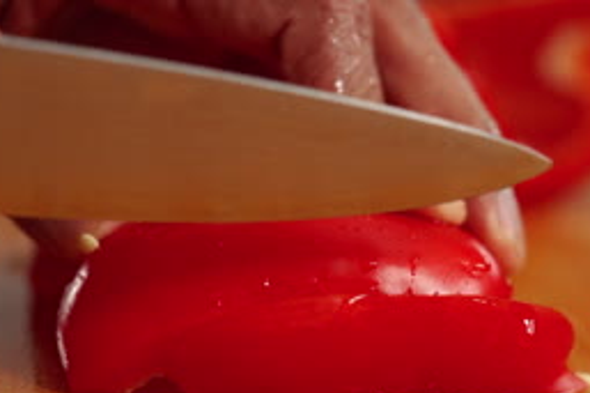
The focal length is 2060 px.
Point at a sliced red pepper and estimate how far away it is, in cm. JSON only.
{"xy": [308, 318], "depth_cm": 34.3}
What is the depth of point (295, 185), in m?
0.336
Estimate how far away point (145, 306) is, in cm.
34.9
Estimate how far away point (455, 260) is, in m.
0.356
